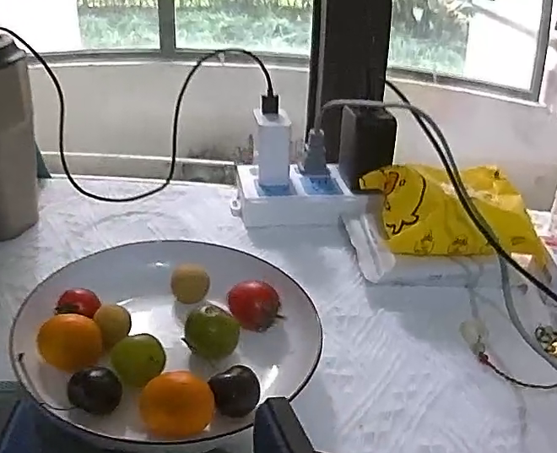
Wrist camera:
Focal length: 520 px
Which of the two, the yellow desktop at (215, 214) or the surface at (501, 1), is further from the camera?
yellow desktop not found
Locate a yellow bag and estimate the distance from the camera (metres).
(453, 219), 0.37 m
Is there a power strip in this image?
yes
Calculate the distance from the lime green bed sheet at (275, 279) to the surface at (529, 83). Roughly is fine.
not in the image
Locate the white plate and estimate the distance from the camera (metres).
(132, 270), 0.34 m
